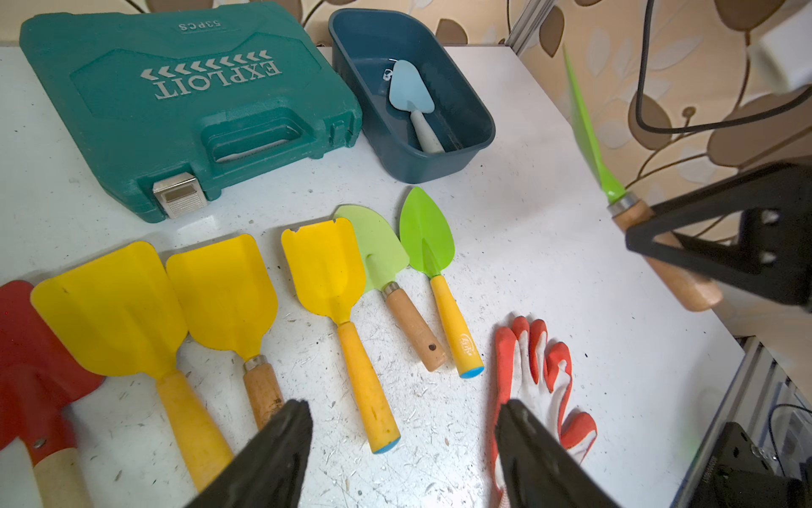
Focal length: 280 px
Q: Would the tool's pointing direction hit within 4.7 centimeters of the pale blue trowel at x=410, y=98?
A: nope
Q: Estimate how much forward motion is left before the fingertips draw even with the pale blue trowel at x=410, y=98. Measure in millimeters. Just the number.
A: 431
